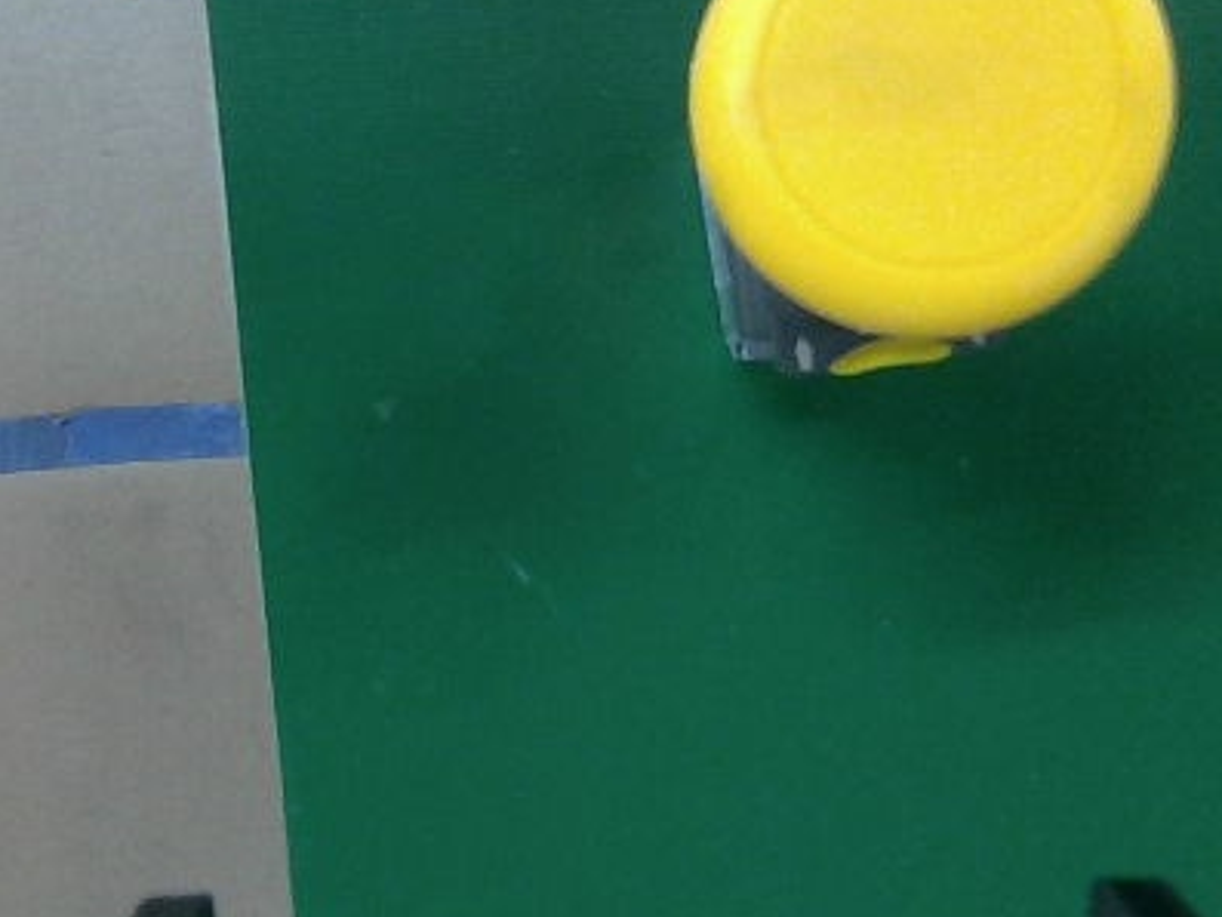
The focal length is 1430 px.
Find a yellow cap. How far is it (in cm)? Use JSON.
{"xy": [934, 72], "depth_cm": 13.1}
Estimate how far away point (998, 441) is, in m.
0.183
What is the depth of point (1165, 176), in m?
0.182
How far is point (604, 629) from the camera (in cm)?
18.6
